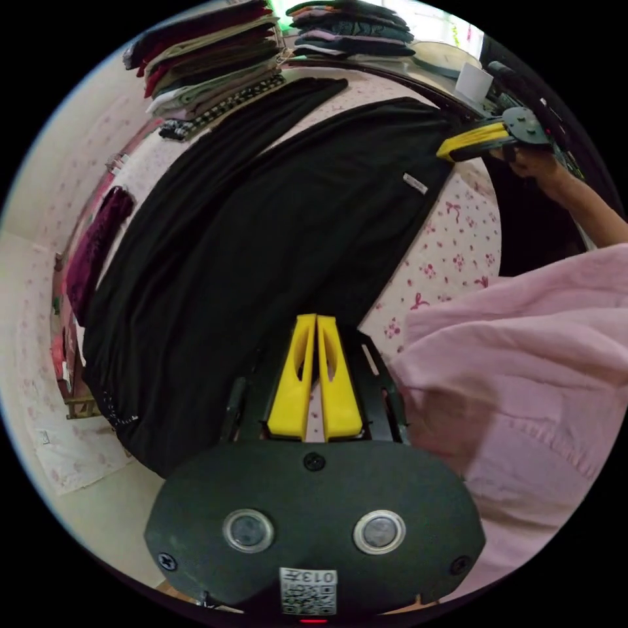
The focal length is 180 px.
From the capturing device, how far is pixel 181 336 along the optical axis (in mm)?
235

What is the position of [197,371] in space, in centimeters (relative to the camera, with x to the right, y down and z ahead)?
(-17.3, 7.5, 22.7)

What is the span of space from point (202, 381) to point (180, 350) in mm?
60

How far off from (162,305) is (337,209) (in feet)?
1.027

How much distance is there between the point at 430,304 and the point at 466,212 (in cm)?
17.8

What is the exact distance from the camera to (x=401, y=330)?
8.16 inches

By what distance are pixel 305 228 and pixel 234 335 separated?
16.7 cm

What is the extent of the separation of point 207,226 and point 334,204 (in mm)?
204

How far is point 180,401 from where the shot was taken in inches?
8.88

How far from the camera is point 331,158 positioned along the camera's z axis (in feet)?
0.760

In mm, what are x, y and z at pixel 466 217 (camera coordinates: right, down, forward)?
(233, -159, 206)

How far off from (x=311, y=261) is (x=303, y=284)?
3.1 centimetres

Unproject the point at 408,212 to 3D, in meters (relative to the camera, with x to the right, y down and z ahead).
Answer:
(0.128, -0.148, 0.215)

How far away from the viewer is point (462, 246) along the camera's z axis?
0.205 metres

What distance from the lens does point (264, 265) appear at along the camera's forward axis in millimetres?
228

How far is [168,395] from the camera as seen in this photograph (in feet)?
0.749

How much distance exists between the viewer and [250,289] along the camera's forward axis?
0.227 meters

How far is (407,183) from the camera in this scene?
218mm
